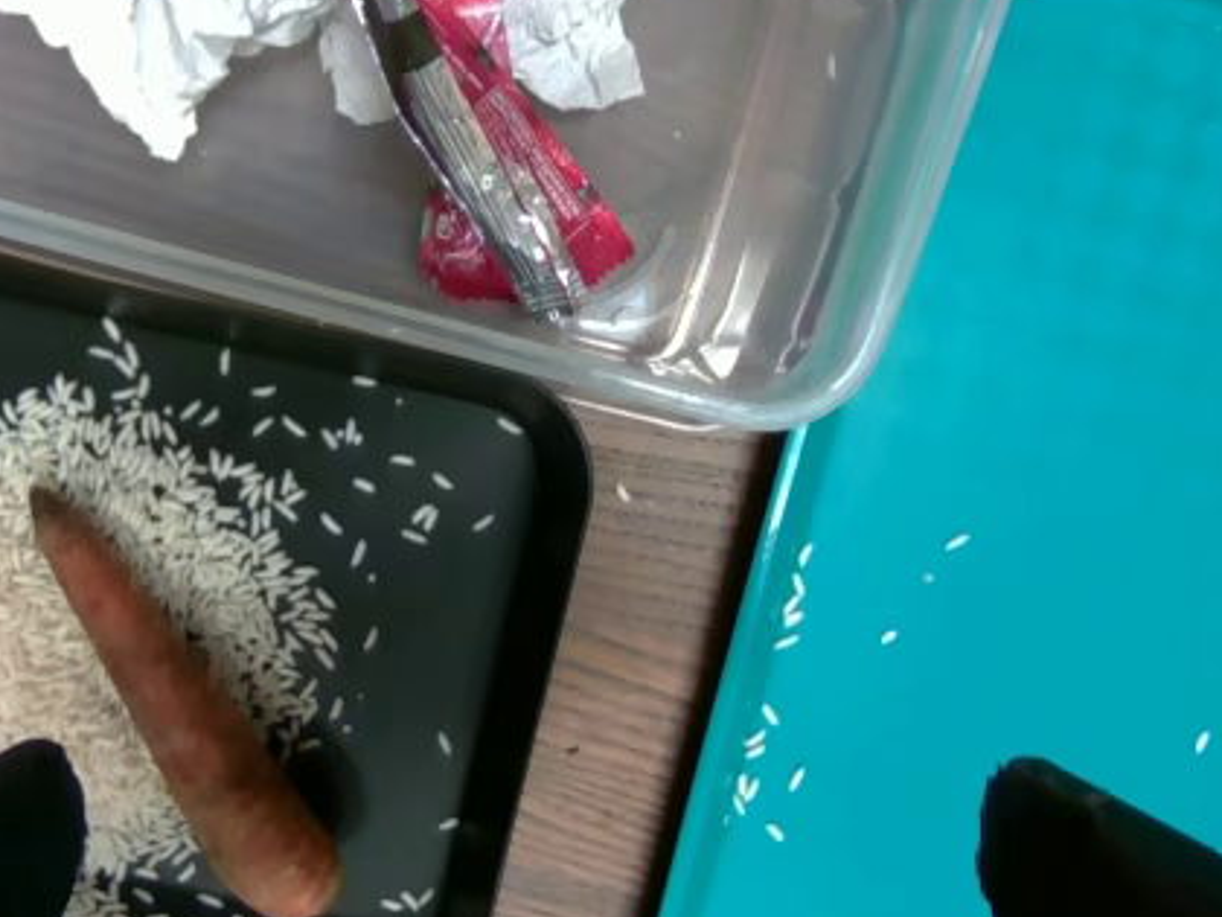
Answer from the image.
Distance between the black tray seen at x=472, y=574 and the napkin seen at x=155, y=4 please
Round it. 15 centimetres
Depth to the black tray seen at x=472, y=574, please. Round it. 25 centimetres
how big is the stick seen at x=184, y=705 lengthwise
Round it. 12 centimetres
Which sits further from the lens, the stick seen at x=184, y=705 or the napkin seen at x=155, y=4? the stick
